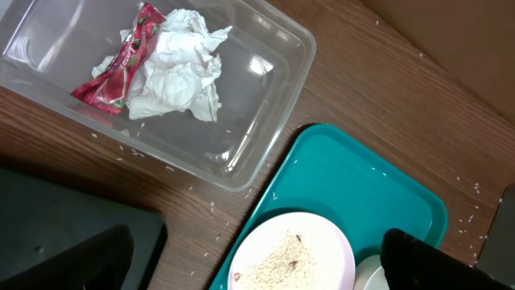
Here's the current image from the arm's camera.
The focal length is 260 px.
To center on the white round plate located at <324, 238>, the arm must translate right.
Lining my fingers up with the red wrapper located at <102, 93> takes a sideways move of 17.6 cm left.
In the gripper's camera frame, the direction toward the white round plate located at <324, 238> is down.
